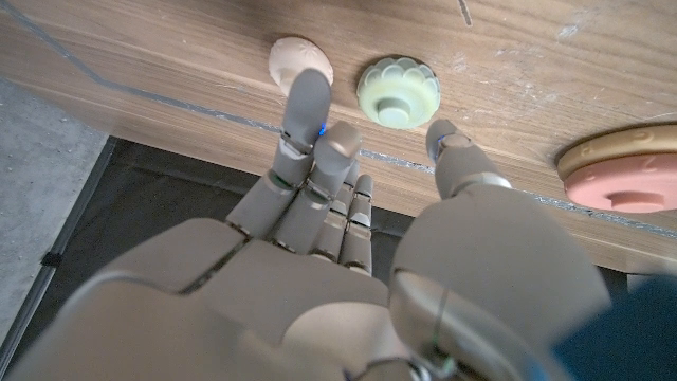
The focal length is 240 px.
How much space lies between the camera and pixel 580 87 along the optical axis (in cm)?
15.1

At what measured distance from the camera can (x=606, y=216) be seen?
317 mm

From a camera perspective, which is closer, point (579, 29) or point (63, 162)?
point (579, 29)

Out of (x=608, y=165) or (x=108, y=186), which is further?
(x=108, y=186)

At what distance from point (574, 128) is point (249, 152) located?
41.5cm

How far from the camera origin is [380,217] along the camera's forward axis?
0.547m

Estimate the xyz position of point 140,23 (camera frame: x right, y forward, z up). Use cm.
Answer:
(-16.5, 19.3, 13.2)

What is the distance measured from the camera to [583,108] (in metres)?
0.165

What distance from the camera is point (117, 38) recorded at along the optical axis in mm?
216

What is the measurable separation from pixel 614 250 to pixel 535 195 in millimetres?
308

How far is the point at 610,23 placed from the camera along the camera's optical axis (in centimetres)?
11.6

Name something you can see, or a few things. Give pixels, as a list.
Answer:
- pale green scalloped ring (398, 92)

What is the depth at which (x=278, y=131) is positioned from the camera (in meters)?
0.313

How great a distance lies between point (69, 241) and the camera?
0.496 m

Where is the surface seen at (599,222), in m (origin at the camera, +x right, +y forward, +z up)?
(0.368, 0.339, -0.031)

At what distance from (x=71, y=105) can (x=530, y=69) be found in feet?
2.149

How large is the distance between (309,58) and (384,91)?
0.188 ft

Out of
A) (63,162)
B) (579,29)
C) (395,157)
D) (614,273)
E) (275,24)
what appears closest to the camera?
(579,29)
